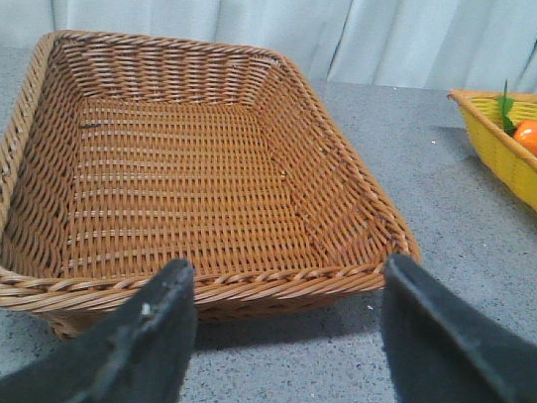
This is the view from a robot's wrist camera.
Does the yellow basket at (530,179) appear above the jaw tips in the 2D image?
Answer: Yes.
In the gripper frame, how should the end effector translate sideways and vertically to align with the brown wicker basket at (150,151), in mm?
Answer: Go 114 millimeters to the left and 56 millimeters down.
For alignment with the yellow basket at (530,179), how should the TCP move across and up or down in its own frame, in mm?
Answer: The alignment correction needed for the yellow basket at (530,179) in the tool frame is 234 millimeters to the right and 95 millimeters down.
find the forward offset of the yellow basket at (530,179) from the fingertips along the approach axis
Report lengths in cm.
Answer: Something like 33.4 centimeters.
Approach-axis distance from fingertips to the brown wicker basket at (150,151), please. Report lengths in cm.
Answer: That'd be 30.6 centimeters.
